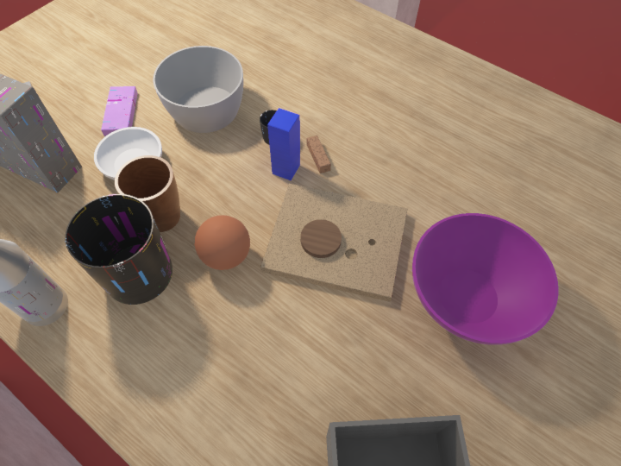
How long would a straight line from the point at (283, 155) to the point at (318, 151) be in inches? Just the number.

2.7

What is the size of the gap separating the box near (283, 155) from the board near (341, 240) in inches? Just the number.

0.5

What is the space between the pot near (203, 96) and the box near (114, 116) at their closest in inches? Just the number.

2.1

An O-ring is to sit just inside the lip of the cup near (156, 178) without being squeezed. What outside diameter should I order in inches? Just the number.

2.4

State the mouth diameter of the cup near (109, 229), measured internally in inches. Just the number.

3.5

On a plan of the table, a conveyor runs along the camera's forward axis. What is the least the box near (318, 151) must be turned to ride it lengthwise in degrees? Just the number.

21

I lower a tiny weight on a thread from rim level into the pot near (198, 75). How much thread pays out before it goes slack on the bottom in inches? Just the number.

2.5

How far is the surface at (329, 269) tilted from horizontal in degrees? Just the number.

0

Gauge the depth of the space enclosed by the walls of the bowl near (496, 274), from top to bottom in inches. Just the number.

2.4

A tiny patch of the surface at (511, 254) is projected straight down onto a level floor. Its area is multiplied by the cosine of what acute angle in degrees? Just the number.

56

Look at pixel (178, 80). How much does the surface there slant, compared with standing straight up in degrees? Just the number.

16

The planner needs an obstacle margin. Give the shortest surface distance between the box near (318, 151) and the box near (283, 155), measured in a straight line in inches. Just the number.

0.8

